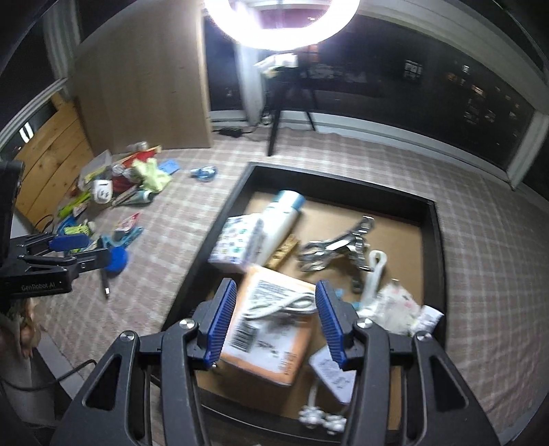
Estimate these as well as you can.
Input: How far away does the orange flat pack at <270, 329> sit from the point where this was shot?
Output: ~7.4 inches
Input: what's the real distance the wooden clothespin at <284, 252> to the crumpled white wrapper at <399, 308>
Output: ~6.6 inches
Input: Which of the two, the pale blue cap at <290, 199> or the crumpled white wrapper at <399, 308>, is further from the camera?
Output: the pale blue cap
Input: Does the white labelled box at <331, 374> appear closer to the camera than the patterned tissue pack at <237, 240> in this picture? Reply YES or NO.
Output: YES
Input: How far away does the point at <295, 341> sit from the point where this was shot?
Output: ~7.2 inches
Input: Compare the depth of the point at <184, 76> and the wooden clothespin at <284, 252>; which is closer to the camera?
Output: the wooden clothespin at <284, 252>
Input: How far is the black tray at <434, 219> from where the picture was taken?
Output: ~10.0 inches
